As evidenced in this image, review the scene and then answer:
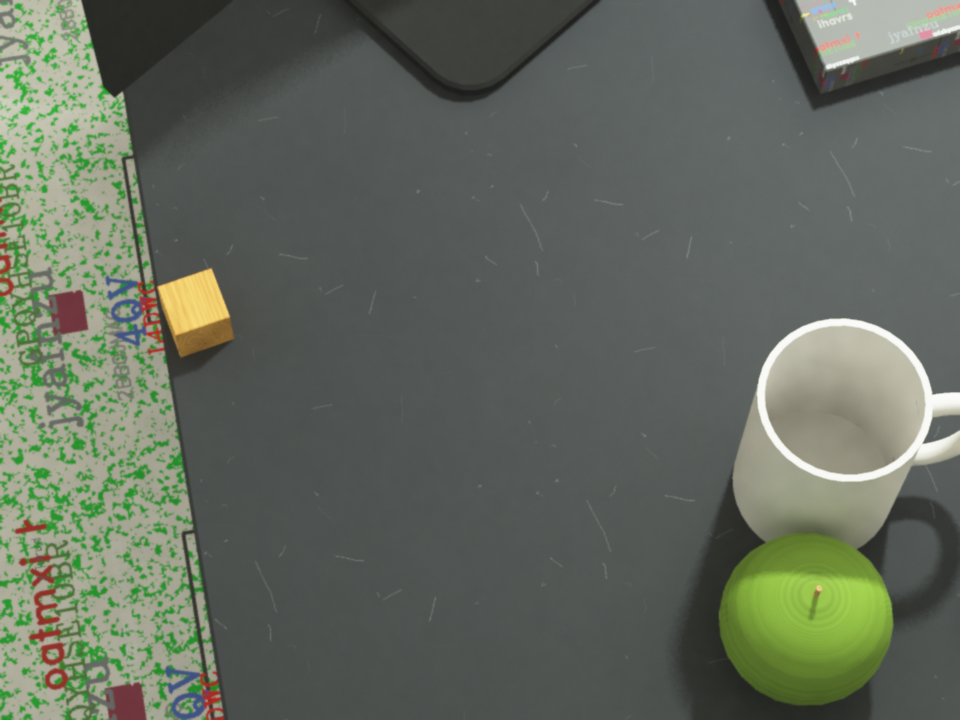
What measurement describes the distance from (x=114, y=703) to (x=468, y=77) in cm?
78.1

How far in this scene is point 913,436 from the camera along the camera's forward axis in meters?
1.183

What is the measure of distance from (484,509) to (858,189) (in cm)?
26.0

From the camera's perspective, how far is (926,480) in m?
1.258

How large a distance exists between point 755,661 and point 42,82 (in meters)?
1.156

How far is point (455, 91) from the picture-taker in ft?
4.375

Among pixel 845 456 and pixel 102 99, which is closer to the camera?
pixel 845 456

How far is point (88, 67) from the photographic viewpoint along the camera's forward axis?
2151mm

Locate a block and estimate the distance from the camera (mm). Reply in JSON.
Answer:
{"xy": [196, 312], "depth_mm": 1257}

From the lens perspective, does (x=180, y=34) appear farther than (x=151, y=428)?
No

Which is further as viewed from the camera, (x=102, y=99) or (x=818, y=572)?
(x=102, y=99)

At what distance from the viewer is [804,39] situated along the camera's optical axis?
4.386 feet

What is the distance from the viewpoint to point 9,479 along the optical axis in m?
2.008

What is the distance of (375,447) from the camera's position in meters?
1.261

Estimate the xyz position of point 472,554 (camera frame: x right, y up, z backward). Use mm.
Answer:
(-4, -94, -1240)

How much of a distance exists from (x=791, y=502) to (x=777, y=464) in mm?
31

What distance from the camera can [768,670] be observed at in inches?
45.81

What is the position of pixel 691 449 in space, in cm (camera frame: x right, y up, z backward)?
(10.4, -4.4, -126.2)
